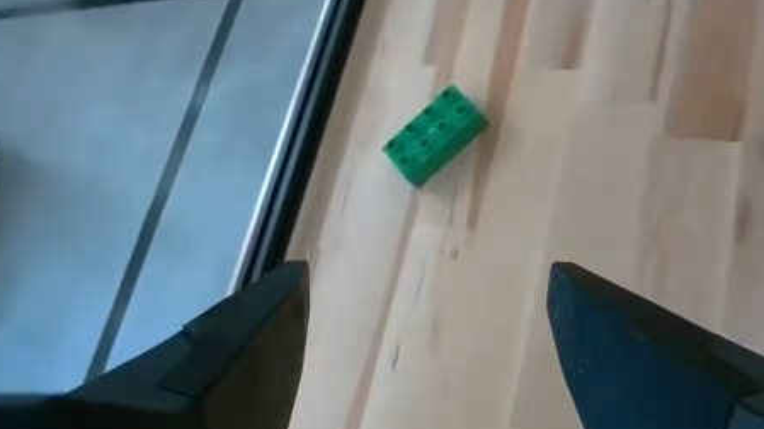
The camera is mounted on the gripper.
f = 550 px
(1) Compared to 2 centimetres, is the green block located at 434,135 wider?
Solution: Yes
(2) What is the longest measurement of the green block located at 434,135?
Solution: 6.5 centimetres
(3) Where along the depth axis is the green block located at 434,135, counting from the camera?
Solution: 35.9 centimetres
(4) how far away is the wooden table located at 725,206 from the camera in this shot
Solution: 28.4 centimetres
